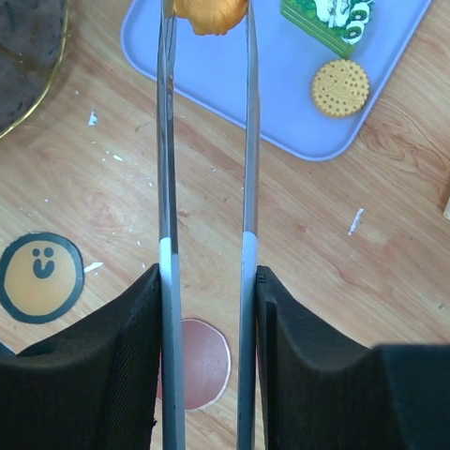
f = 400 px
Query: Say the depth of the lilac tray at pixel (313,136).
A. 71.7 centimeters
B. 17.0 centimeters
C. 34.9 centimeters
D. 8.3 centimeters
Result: C
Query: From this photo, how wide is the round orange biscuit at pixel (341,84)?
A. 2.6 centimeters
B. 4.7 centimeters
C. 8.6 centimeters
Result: B
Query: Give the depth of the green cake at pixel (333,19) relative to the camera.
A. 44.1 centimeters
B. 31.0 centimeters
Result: B
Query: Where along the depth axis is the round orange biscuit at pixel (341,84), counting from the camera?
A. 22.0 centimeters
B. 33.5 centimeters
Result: B
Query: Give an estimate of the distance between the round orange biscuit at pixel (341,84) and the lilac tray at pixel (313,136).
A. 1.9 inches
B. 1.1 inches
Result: A
